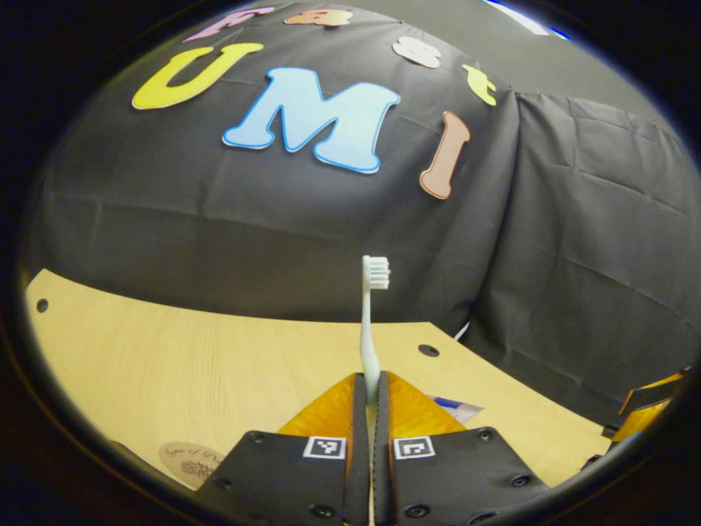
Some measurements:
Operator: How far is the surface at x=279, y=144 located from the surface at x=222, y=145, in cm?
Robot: My estimate is 13.5 cm.
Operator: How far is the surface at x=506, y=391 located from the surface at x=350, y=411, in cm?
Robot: My estimate is 53.4 cm.
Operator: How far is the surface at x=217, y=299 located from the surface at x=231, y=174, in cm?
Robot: My estimate is 33.5 cm.
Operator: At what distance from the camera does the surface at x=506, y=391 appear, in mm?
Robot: 374 mm from the camera.
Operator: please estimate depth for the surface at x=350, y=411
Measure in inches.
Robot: Maybe 3.3 in.
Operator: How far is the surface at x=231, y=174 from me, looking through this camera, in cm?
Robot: Roughly 43.8 cm.
